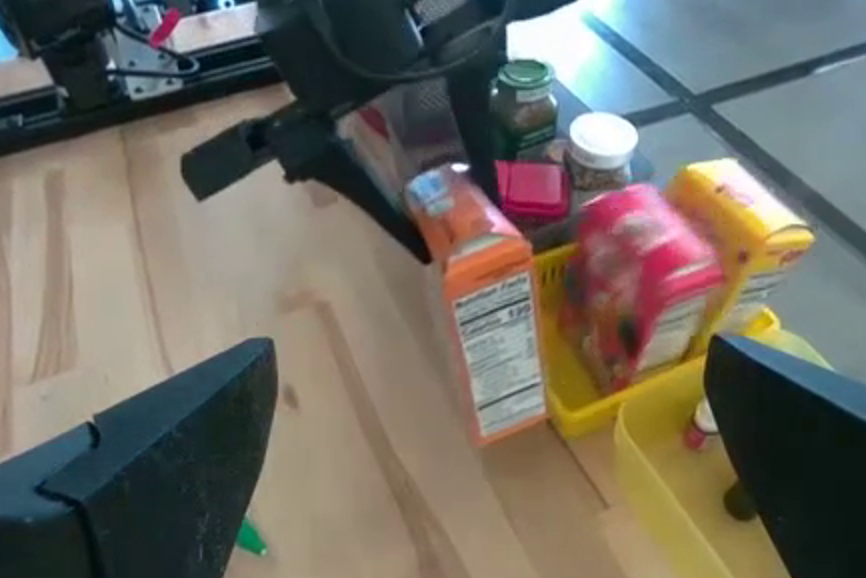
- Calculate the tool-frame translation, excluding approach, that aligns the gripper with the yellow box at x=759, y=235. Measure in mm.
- To center the yellow box at x=759, y=235 on the tool axis, the gripper moves 153 mm to the right and 51 mm down.
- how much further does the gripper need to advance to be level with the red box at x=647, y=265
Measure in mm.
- 213 mm in the pointing direction.
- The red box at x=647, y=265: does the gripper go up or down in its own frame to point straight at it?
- To aim directly at the red box at x=647, y=265, the end effector must shift, in its own frame, down.
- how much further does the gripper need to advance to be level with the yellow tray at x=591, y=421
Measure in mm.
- 212 mm in the pointing direction.
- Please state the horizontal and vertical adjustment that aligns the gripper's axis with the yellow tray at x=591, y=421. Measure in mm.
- It's 70 mm to the right and 155 mm down.
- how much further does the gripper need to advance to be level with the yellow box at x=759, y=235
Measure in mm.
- 225 mm in the pointing direction.
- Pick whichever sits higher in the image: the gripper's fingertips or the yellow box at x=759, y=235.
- The yellow box at x=759, y=235 is higher in the image.
